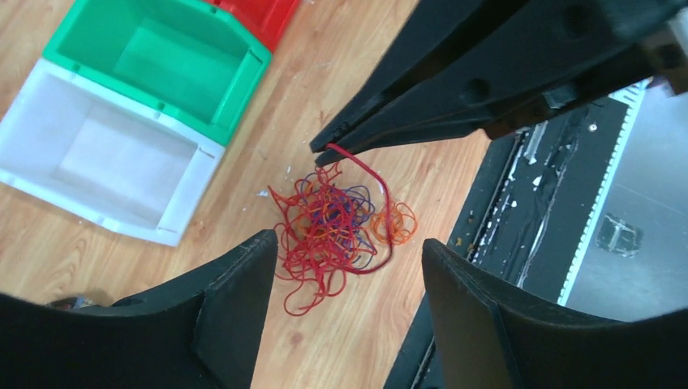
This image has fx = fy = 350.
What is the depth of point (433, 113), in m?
0.12
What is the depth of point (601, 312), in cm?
43.2
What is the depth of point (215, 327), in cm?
8.4
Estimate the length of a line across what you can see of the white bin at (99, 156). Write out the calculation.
Real size ≈ 11.9 cm
Edges: (77, 214), (129, 99)
Size in pixels = sqrt((129 - 77)^2 + (214 - 99)^2) = 126 px
